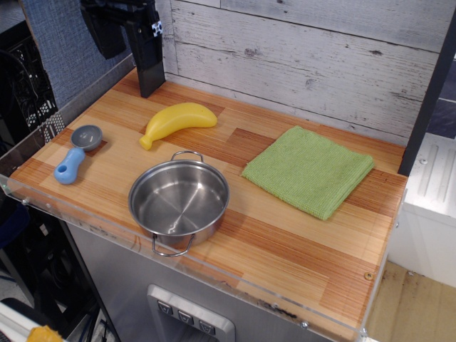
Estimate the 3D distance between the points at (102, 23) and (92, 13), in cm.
1.4
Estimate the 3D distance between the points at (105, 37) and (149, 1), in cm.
8.7
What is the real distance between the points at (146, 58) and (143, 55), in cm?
1.2
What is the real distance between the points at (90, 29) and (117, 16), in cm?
4.2
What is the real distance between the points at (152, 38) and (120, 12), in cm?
3.8
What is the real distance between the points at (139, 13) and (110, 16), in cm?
4.4
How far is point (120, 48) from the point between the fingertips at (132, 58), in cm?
2.6
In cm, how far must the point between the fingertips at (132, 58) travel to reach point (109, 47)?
2.7
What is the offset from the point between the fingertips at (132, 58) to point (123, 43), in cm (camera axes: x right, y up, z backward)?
-1.2, 1.9, -1.7
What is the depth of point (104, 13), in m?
0.386
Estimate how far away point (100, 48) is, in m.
0.413
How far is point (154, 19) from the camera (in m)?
0.354
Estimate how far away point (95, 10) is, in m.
0.391
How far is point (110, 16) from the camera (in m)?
0.382
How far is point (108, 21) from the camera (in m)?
0.390
